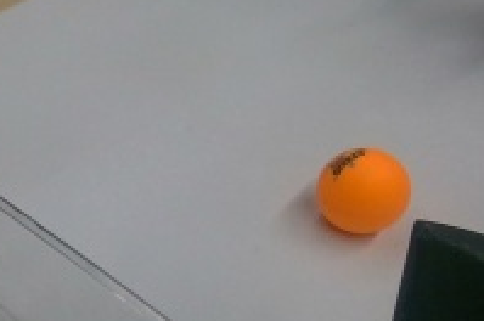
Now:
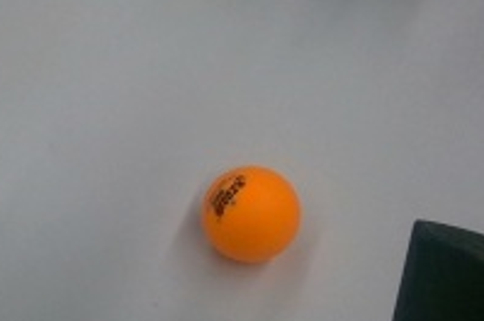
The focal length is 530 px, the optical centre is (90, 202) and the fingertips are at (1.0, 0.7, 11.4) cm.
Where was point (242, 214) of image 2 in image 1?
[355, 180]
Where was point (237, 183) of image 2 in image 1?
[357, 152]
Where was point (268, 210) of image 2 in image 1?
[380, 182]
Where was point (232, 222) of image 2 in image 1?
[345, 184]
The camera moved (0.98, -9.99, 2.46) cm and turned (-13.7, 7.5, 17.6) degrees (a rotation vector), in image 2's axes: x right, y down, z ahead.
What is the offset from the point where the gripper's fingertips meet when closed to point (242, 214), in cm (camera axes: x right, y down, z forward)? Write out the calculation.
Match in image 1: (355, 180)
Lens distortion: small
Without the rotation = (355, 180) rotated by (13.7, -7.5, -17.6) degrees = (248, -15)
Shift in y = -15 - 214 = -229 px
Pixels from centre = -15 - 202 = -217 px
Depth = (focal length · move down - pixels from centre · move ahead) / shift = (530 · (-9.99) - (-217) · 2.46) / (-229) = (-5294.7 - (-533.82)) / (-229) = -4760.88 / (-229) = 20.8 cm
Right of the camera = (x - centre x) · depth / focal length = (242 - 90) · 20.8 / 530 = 6.0 cm
Down from the camera = (y - centre y) · depth / focal length = (214 - 202) · 20.8 / 530 = 0.5 cm
From the fingertips = (right, down, depth) - fingertips = (6.0, 0.5, 20.8) - (1.0, 0.7, 11.4) = (5.0, -0.2, 9.4) cm
If I closed now, would that point be between the fingertips? no
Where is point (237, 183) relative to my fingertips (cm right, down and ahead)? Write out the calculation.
Match in image 1: (357, 152)
Lens distortion: small
Without the rotation = (357, 152) rotated by (13.7, -7.5, -17.6) degrees = (244, -44)
Shift in y = -44 - 183 = -227 px
Pixels from centre = -44 - 202 = -246 px
Depth = (focal length · move down - pixels from centre · move ahead) / shift = (530 · (-9.99) - (-246) · 2.46) / (-227) = (-5294.7 - (-605.16)) / (-227) = -4689.54 / (-227) = 20.7 cm
Right of the camera = (x - centre x) · depth / focal length = (237 - 90) · 20.7 / 530 = 5.7 cm
Down from the camera = (y - centre y) · depth / focal length = (183 - 202) · 20.7 / 530 = -0.7 cm
From the fingertips = (right, down, depth) - fingertips = (5.7, -0.7, 20.7) - (1.0, 0.7, 11.4) = (4.7, -1.4, 9.3) cm
If I closed now, would that point be between the fingertips? no
